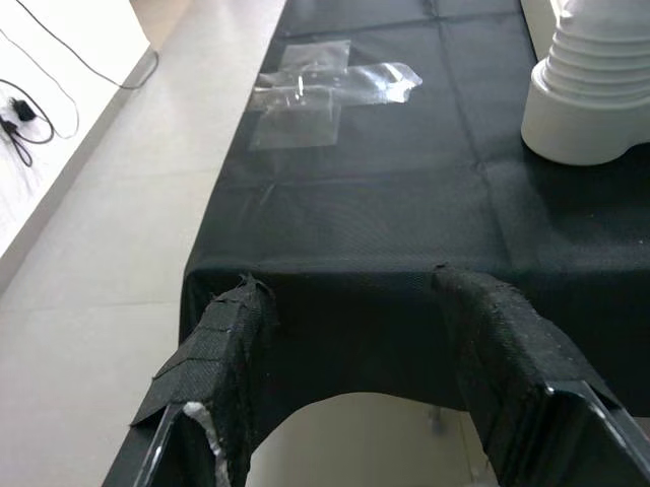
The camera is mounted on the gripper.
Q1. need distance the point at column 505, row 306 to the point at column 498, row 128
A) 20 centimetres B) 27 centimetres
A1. A

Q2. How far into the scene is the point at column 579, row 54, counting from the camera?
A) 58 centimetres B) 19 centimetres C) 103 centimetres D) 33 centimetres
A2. B

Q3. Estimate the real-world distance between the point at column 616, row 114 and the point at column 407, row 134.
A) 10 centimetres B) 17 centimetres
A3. A

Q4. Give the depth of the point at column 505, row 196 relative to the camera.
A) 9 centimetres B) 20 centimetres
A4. B

